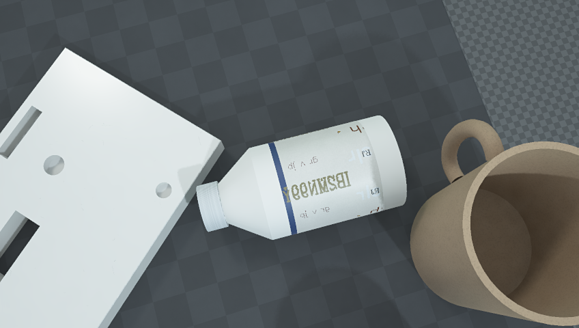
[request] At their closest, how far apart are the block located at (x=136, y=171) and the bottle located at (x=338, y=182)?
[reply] 0.3 in.
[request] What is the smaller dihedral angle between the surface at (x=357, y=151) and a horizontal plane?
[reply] 10°.
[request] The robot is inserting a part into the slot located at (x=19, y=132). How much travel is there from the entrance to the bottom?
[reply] 0.5 in.
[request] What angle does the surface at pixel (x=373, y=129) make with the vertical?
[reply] 56°.
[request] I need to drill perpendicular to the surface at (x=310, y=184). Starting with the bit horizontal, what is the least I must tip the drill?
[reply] 77°.
